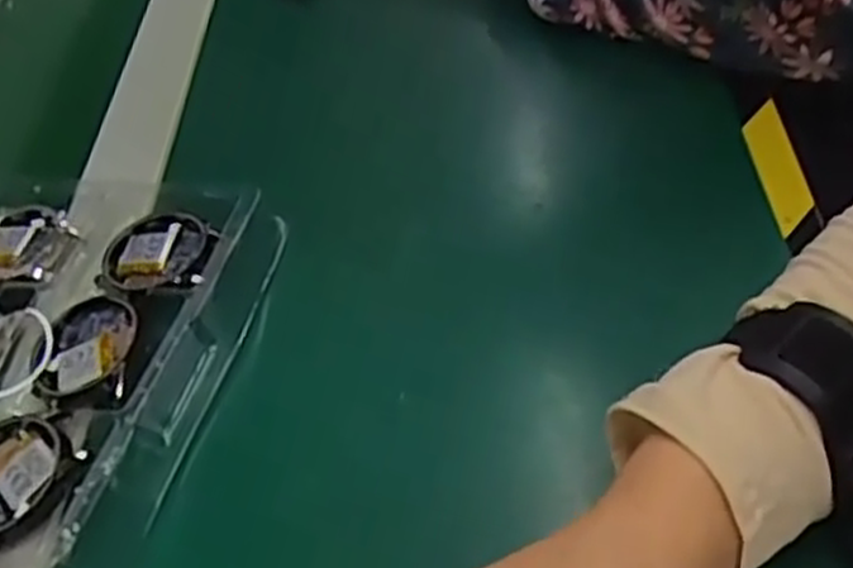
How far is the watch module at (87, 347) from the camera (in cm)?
37.3
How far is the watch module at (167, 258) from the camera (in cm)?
41.0
